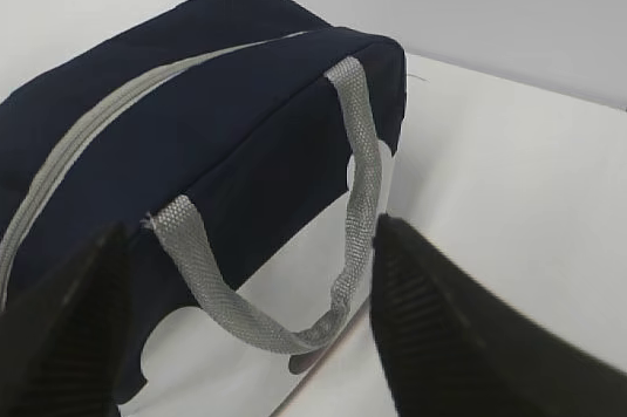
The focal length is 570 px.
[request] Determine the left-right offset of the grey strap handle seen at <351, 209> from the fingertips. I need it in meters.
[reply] 0.06 right
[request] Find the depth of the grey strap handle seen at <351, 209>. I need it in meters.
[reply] 0.32
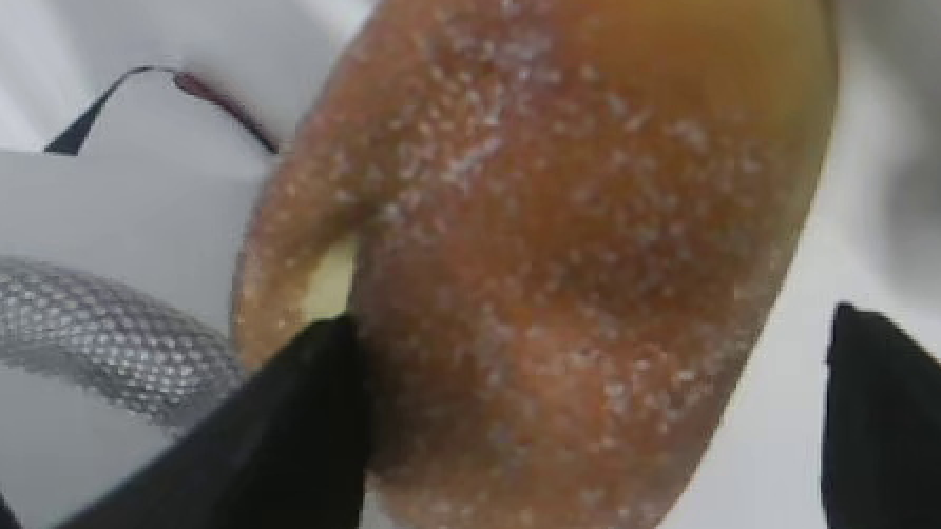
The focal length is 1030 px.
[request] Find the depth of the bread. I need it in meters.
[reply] 0.10
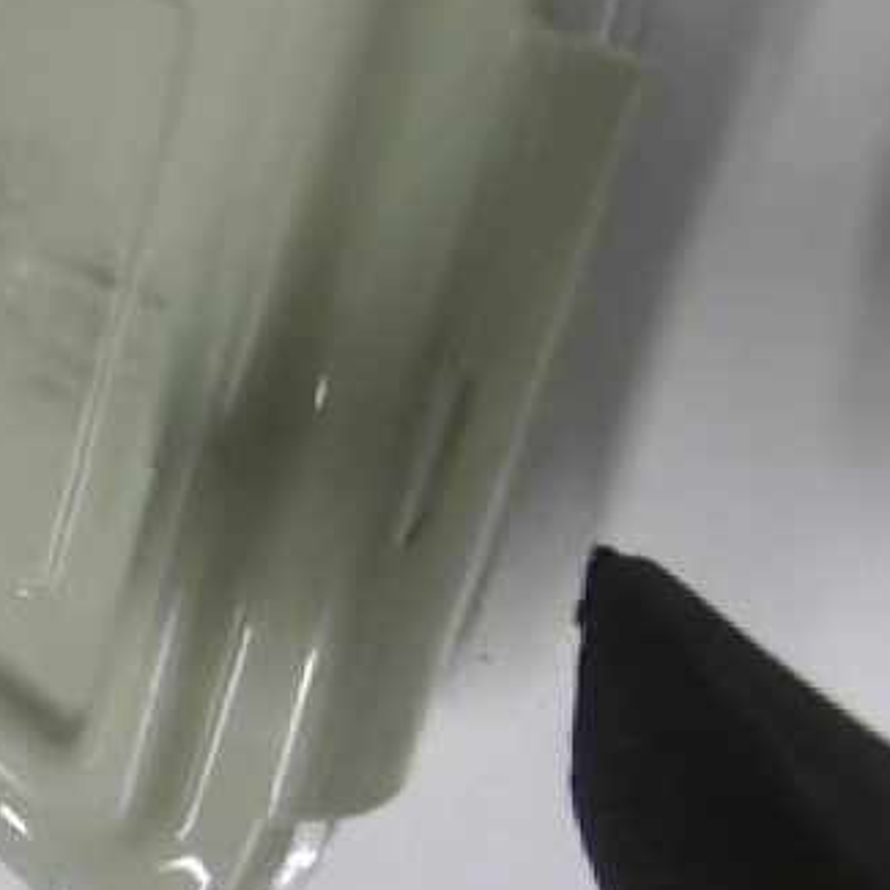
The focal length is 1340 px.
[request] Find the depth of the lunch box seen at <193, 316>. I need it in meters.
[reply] 0.15
